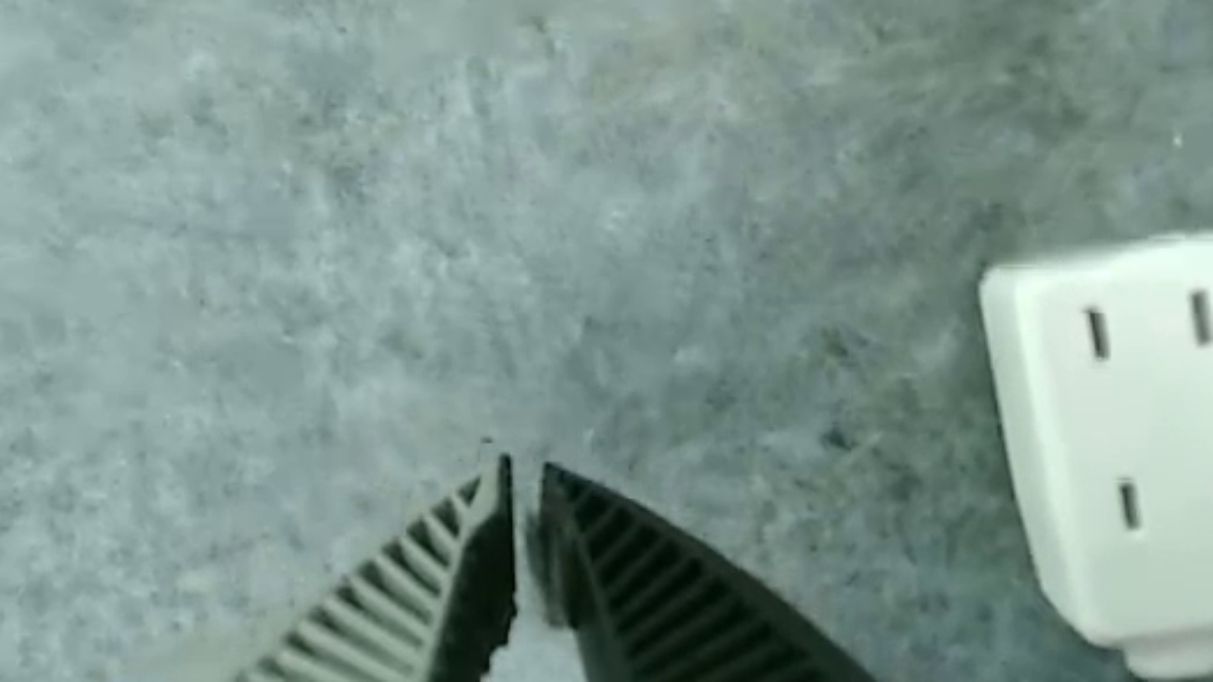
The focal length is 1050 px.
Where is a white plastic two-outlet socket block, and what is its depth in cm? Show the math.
Pixel: (1135, 358)
Opposite edges: (1116, 248), (1191, 675)
Span in pixels = √((1191 - 1116)² + (675 - 248)²) = 434 px
Actual span ≈ 5.7 cm
Distance from the camera = focal length × actual span / span in pixels = 1050 × 5.7 / 434 = 13.8 cm
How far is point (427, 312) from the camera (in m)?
0.160
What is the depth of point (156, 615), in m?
0.161
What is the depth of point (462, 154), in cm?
16.2
